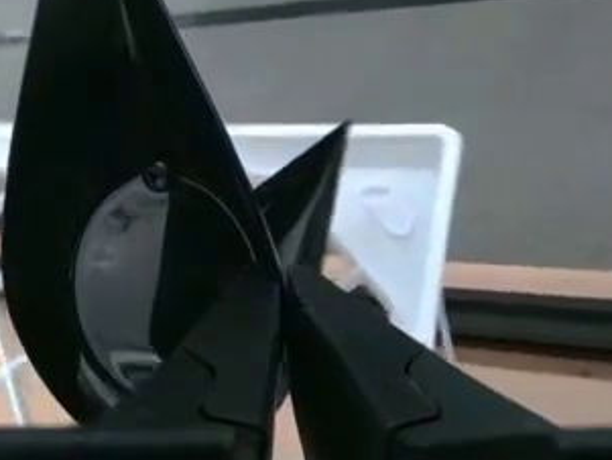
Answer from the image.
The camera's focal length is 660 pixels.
Need depth of the spot at (100, 365) from the camera. Measure in inches. Just the number. 5
is the spot at (177, 167) closer than 7in to the camera yep
Quick check: how far is the spot at (165, 241) from the spot at (596, 7) in inches? Just the number. 69
How far is it from the spot at (100, 365) over to the spot at (200, 119) in inches? Just the number. 2
The spot at (165, 241) is how far from the camera in inches? Just the number. 5
